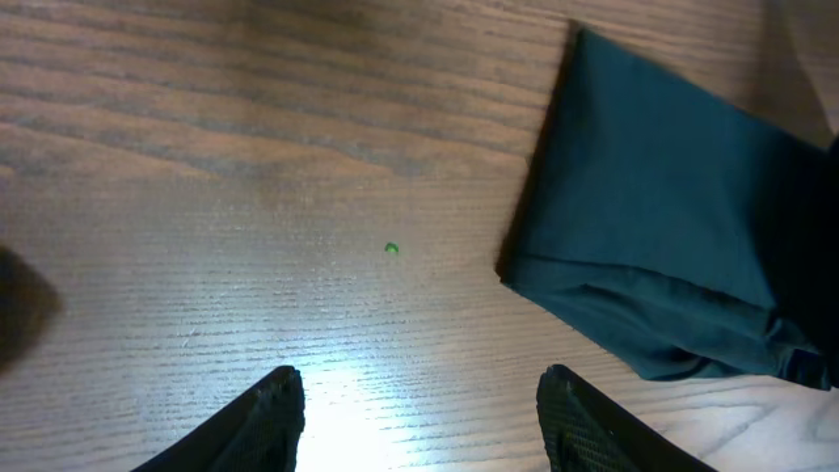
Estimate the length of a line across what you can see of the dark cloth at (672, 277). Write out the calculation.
True size ≈ 19.1 cm
Edge pixels: (629, 364), (753, 118)
Size in pixels = sqrt((753 - 629)^2 + (364 - 118)^2) = 275 px
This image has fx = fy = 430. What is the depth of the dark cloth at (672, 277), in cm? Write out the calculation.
Depth = focal length * true size / size in pixels = 430 * 19.1 / 275 = 29.9 cm
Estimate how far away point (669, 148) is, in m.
0.276
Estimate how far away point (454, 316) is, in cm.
24.5
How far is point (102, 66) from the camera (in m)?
0.181
